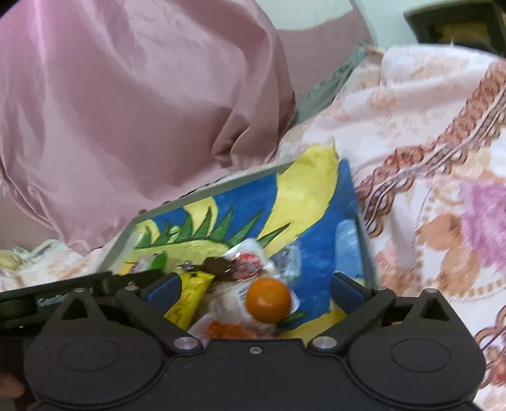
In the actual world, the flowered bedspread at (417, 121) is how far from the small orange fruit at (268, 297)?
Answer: Approximately 0.248 m
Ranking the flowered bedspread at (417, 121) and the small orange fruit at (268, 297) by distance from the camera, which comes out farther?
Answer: The flowered bedspread
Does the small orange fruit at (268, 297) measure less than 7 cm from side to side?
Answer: Yes
